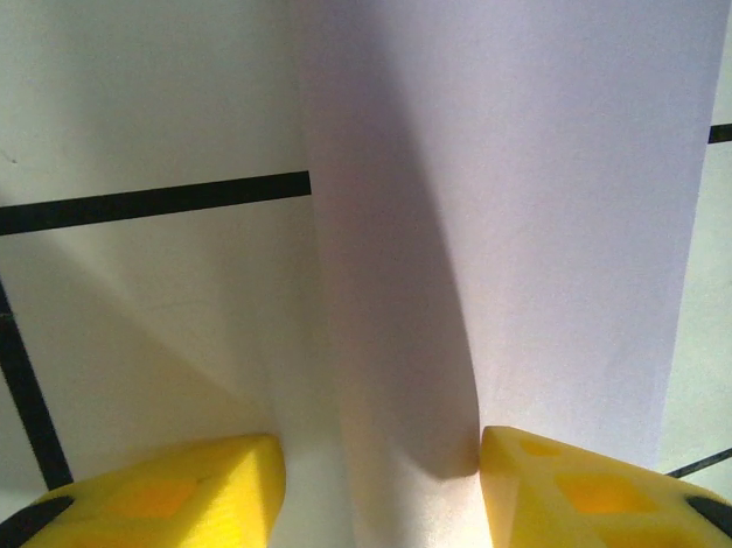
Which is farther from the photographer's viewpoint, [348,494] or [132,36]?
[348,494]

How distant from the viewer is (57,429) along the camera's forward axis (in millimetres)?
72

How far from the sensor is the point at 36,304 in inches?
2.61

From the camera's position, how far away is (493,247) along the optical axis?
8.8 centimetres

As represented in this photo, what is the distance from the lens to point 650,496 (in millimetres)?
64

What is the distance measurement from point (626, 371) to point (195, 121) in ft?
0.36

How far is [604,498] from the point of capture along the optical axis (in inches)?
2.85

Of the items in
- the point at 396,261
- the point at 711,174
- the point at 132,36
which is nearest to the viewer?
the point at 132,36

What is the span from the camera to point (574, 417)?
0.365ft

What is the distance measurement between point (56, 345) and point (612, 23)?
0.11m

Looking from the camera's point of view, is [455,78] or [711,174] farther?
[711,174]

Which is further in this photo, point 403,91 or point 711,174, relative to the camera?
point 711,174

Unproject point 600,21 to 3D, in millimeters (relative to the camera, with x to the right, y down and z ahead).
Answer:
(42, -45, 82)

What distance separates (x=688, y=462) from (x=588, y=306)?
7.5 centimetres

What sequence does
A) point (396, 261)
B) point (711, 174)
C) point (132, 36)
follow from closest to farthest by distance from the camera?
point (132, 36), point (396, 261), point (711, 174)

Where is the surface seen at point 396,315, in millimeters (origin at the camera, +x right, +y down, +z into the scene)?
(6, 8, 85)

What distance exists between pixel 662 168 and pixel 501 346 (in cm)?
5.1

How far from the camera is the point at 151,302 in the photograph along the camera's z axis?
0.07 metres

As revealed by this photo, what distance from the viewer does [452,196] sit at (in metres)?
0.08

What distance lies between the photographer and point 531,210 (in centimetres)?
8.8

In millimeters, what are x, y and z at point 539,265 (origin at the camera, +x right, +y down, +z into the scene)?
(35, -2, 93)

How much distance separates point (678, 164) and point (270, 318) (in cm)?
9.2

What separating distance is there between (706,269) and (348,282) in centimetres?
9.3
